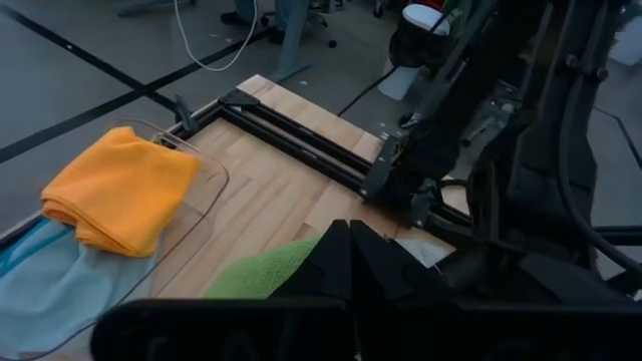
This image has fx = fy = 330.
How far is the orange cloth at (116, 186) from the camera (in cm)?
36.6
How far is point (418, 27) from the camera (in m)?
2.512
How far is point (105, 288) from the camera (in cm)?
34.6
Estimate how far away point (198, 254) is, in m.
0.430
